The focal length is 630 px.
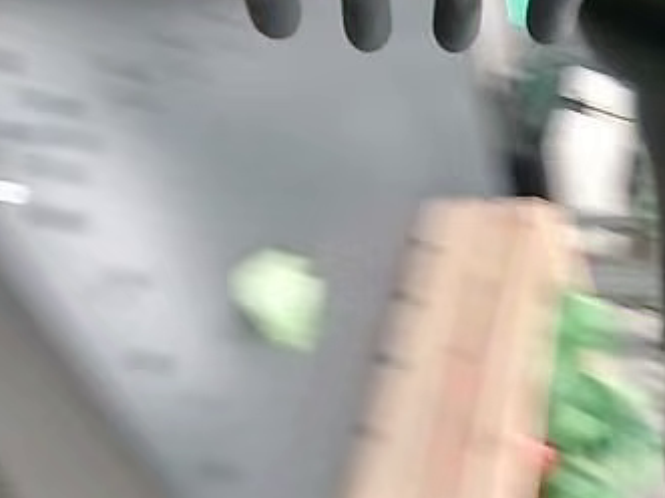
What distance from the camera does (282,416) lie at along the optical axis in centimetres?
41.2

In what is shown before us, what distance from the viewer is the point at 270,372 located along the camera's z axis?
404mm

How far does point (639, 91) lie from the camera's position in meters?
0.06

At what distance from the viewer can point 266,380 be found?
0.40 meters
